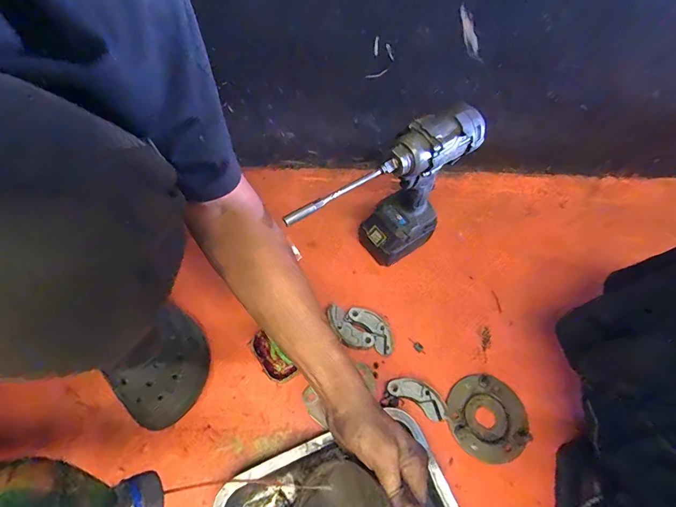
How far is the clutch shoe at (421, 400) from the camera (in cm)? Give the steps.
Opposite edges: (387, 383), (445, 418)
Physical span parallel to the image plane ≈ 9.4 cm
Span in the image = sqrt((445 - 387)^2 + (418 - 383)^2) = 68 px
Focal length ≈ 360 px
Depth = focal length * physical span / span in the image = 360 * 9.4 / 68 = 49.8 cm
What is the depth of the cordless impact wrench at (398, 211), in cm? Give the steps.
Opposite edges: (293, 224), (457, 103)
Physical span parallel to the image plane ≈ 28.8 cm
Span in the image = sqrt((457 - 293)^2 + (224 - 103)^2) = 204 px
Depth = focal length * physical span / span in the image = 360 * 28.8 / 204 = 50.8 cm
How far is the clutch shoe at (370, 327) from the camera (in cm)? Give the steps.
Opposite edges: (350, 307), (392, 352)
Physical span parallel to the image plane ≈ 9.3 cm
Span in the image = sqrt((392 - 350)^2 + (352 - 307)^2) = 62 px
Depth = focal length * physical span / span in the image = 360 * 9.3 / 62 = 54.0 cm
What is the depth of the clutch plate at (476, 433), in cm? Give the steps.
Opposite edges: (489, 374), (489, 464)
Physical span parallel to the image plane ≈ 12.2 cm
Span in the image = 464 - 374 = 90 px
Depth = focal length * physical span / span in the image = 360 * 12.2 / 90 = 48.8 cm
